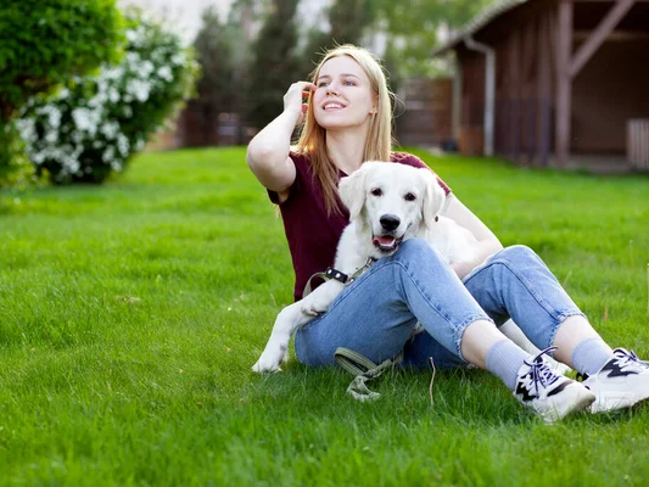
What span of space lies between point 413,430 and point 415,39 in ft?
161

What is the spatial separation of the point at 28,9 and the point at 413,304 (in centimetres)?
653

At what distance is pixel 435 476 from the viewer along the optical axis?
2.43 m

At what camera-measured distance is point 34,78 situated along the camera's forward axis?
8890 millimetres

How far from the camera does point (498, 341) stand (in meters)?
3.03

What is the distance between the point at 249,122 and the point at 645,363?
89.1 feet

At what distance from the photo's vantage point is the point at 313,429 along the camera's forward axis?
2787 millimetres

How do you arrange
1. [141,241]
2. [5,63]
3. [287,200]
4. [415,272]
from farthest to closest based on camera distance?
[5,63]
[141,241]
[287,200]
[415,272]

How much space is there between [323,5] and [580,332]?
31075 mm

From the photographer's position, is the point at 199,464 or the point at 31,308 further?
the point at 31,308

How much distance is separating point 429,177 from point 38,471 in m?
1.96

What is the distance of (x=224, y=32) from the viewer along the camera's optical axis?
30674 mm

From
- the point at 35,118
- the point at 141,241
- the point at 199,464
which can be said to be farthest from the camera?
the point at 35,118

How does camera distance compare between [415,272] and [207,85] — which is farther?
[207,85]

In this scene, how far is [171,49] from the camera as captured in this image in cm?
1393

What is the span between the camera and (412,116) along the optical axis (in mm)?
29449

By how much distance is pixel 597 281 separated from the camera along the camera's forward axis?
5.67 m

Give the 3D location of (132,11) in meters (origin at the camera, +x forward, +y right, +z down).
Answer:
(13.92, -3.10, -3.74)

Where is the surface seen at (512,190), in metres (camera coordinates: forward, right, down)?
(11.42, 2.47, -0.70)

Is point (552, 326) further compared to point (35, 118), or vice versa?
point (35, 118)

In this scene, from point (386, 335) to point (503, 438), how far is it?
786mm

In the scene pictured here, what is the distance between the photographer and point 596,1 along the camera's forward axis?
56.3 ft

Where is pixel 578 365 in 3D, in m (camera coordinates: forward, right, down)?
(3.17, 0.93, 0.45)
